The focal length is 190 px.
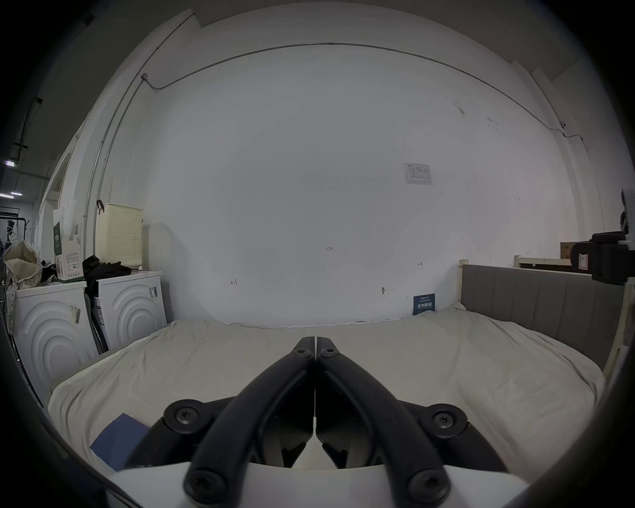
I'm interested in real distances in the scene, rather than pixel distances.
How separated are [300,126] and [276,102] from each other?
0.357 meters

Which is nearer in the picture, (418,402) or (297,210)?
(418,402)

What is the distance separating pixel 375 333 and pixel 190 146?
1947 mm

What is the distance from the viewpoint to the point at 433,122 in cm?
113.3

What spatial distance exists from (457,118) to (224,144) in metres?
2.079

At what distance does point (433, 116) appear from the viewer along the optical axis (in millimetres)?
1132

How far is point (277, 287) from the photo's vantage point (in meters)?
1.173

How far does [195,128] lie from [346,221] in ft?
5.101

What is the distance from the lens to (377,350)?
0.715 meters

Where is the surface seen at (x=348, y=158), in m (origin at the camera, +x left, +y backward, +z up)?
(-0.208, -1.157, 0.654)

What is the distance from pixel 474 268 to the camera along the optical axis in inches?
36.44

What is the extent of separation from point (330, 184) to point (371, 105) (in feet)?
2.601

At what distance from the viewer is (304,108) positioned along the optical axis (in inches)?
45.54

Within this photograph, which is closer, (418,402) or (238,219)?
(418,402)

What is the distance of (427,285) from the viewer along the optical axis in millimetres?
1149

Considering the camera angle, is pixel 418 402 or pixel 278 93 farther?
pixel 278 93

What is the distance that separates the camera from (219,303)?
118.5 cm

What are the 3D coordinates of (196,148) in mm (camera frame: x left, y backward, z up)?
(998, -1185, 878)

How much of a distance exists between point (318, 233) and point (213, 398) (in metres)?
1.003

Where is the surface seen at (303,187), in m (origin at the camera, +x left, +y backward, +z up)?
(0.094, -1.167, 0.440)

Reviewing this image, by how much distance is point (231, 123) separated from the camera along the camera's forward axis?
46.21 inches
